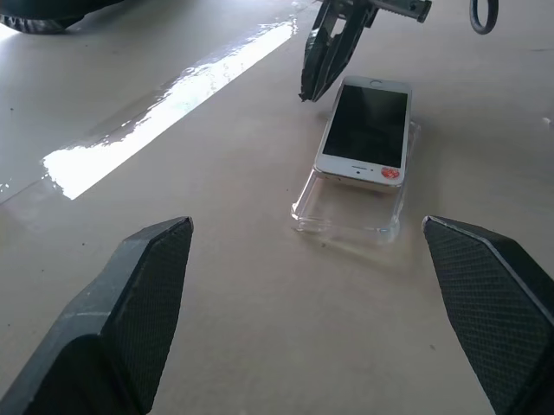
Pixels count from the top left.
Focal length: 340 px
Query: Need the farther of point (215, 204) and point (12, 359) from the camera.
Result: point (215, 204)
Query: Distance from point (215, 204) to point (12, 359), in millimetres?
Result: about 115 millimeters
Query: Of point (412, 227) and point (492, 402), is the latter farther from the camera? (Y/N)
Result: N
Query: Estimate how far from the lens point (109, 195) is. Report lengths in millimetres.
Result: about 206 millimeters
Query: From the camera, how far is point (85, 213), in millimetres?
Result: about 196 millimeters
